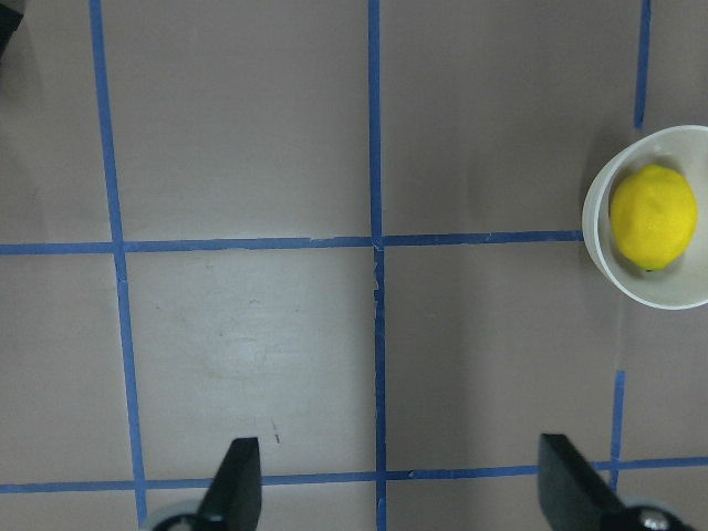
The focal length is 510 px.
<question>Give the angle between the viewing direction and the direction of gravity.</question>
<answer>9 degrees</answer>
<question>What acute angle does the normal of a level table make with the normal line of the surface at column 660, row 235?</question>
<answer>19 degrees</answer>
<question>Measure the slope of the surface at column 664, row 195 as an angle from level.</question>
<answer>18 degrees</answer>
